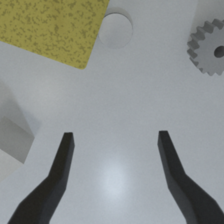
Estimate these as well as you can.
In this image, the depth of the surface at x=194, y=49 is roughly 5.8in.
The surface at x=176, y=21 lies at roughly 6.0in from the camera.
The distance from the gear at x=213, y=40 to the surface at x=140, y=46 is 1.8in.
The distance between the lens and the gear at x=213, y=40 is 5.7in.
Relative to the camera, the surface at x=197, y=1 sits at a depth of 5.8in.
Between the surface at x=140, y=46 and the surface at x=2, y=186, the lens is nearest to the surface at x=140, y=46.
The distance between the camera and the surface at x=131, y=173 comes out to 9.2in.
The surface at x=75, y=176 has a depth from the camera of 9.2in.
